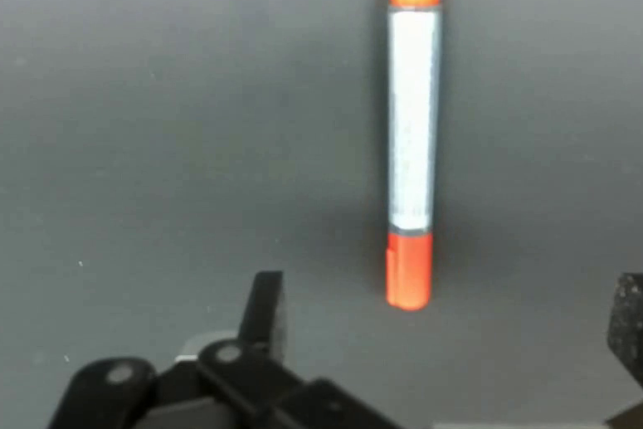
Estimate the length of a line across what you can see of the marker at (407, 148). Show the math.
True size ≈ 1.7 cm
Opposite edges: (389, 148), (435, 148)
Size in pixels = 435 - 389 = 46 px
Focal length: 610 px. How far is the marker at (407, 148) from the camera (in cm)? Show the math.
Distance from the camera = focal length · true size / size in pixels = 610 · 1.7 / 46 = 22.5 cm
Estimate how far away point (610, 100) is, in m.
0.233
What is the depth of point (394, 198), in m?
0.239
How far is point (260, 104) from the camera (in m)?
0.239
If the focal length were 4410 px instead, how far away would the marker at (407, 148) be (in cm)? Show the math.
Distance from the camera = focal length · true size / size in pixels = 4410 · 1.7 / 46 = 163.0 cm
